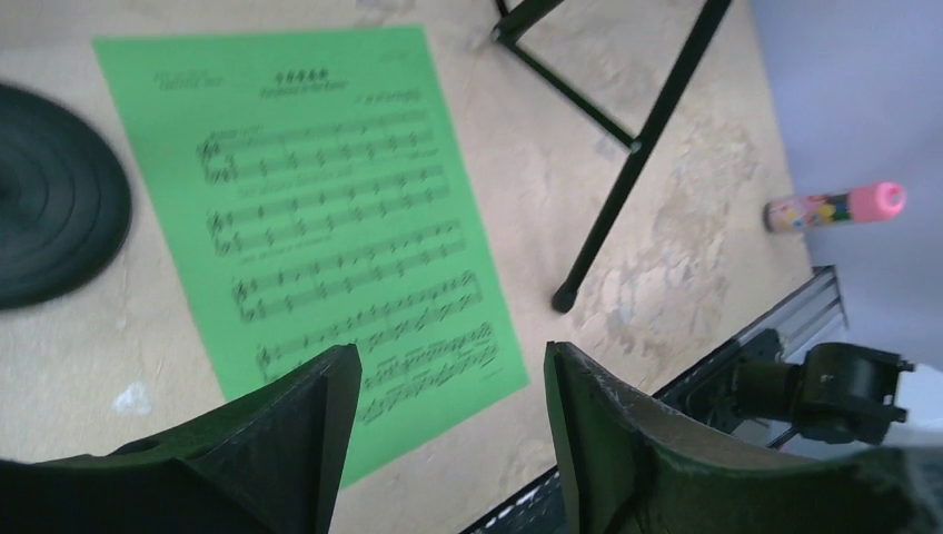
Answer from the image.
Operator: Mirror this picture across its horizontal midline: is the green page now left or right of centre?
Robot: Left
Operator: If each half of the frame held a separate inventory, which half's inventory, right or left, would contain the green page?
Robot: Left
